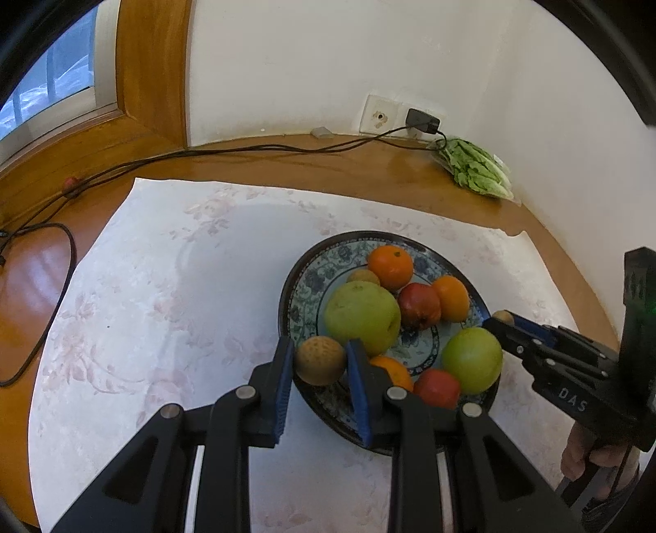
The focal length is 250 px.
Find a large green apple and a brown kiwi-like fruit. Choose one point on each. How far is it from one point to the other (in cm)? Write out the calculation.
Large green apple: at (363, 318), depth ≈ 12.8 cm
Brown kiwi-like fruit: at (320, 360), depth ≈ 10.8 cm
Offset across the image ≈ 2.7 cm
Depth offset = 12.8 − 10.8 = 2.0 cm
Total distance = √(offset across the image² + depth offset²) = √(2.7² + 2.0²) = 3.4 cm
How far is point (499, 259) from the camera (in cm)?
27.0
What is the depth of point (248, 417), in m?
0.069
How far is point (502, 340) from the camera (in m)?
0.139
